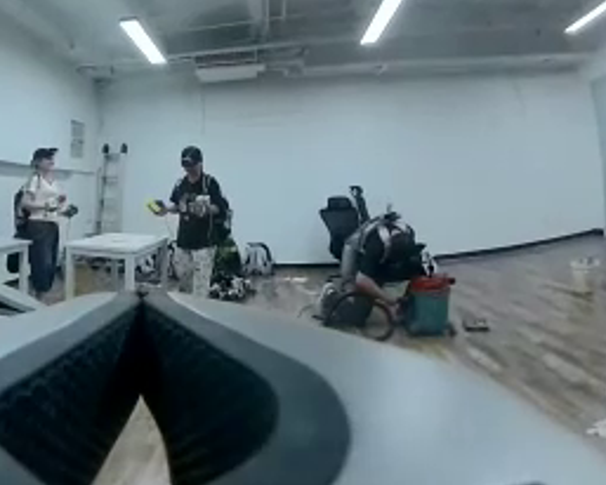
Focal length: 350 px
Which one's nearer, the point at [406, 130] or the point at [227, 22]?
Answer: The point at [227, 22] is the nearer one.
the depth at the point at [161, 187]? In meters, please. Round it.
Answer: It's about 5.2 m away.
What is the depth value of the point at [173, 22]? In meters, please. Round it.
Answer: Roughly 3.8 m.
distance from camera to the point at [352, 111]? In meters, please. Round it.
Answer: It's 5.3 m away.
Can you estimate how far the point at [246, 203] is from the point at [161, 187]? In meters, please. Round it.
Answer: About 1.3 m apart.
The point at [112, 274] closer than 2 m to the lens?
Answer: no
